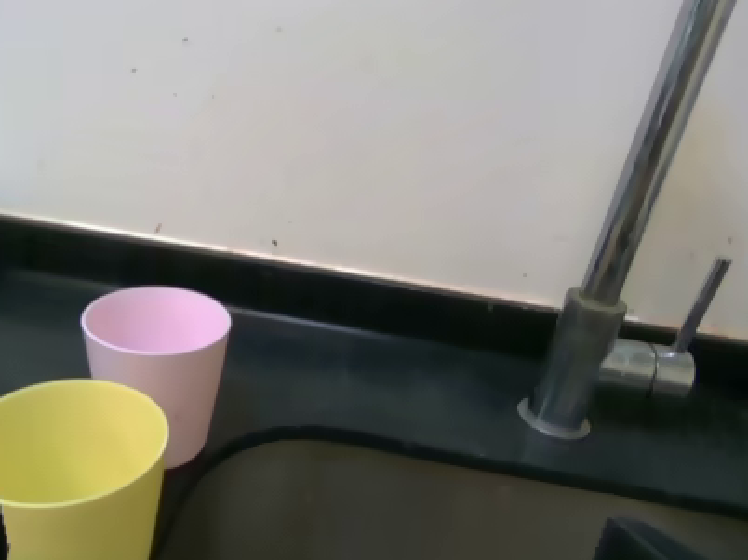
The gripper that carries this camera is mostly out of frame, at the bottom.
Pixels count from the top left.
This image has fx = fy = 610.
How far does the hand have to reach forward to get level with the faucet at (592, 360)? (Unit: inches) Around 10 inches.
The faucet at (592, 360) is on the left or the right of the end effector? Right.
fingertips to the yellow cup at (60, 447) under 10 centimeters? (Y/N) N.
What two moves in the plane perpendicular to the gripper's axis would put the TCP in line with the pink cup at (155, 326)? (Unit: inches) 3 inches to the left, 4 inches down.
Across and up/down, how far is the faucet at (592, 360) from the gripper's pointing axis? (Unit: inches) 7 inches to the right, 5 inches down.
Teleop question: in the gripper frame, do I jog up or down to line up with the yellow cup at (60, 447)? Down.
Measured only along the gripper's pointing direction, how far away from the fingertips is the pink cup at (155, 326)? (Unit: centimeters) Around 24 centimeters.
